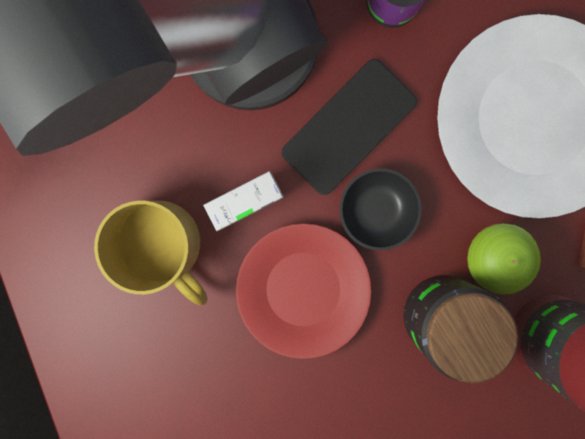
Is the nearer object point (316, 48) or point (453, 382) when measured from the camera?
point (316, 48)

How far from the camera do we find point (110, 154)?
82.4cm

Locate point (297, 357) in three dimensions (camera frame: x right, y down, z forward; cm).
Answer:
(0.6, 14.4, 80.8)

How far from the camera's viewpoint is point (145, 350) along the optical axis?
2.720ft

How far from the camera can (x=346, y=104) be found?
0.813 m

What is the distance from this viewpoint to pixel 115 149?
0.824 metres

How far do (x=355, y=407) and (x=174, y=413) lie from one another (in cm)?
19.4

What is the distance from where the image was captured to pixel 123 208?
2.444ft

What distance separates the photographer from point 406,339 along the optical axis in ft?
2.715

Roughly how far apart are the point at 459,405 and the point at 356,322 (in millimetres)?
146

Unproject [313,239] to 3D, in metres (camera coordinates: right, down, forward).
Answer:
(0.022, 0.021, 0.812)

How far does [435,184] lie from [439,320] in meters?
0.191

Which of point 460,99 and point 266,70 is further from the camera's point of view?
point 460,99

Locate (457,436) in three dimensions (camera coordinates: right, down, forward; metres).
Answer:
(0.177, 0.232, 0.830)

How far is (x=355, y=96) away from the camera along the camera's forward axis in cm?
81.3

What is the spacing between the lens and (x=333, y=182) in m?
0.815

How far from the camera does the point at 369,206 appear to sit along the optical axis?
0.820 meters

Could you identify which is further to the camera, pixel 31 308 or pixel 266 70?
pixel 31 308

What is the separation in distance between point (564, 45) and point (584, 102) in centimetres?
6.3

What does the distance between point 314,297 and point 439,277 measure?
0.132 metres

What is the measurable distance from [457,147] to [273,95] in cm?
20.0
